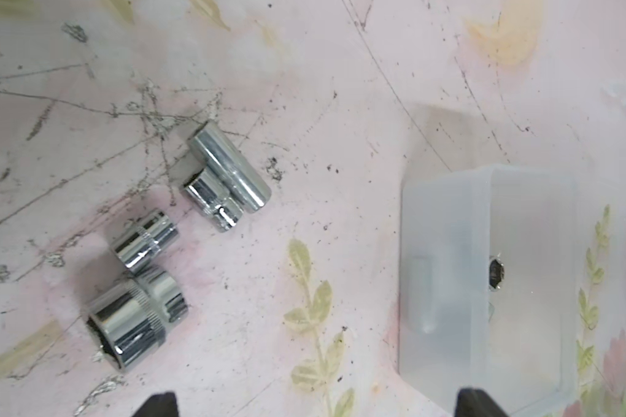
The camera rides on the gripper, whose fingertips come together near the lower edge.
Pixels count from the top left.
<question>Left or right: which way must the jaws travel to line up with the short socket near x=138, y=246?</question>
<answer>left</answer>
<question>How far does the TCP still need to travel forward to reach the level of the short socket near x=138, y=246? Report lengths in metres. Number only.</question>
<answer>0.085</answer>
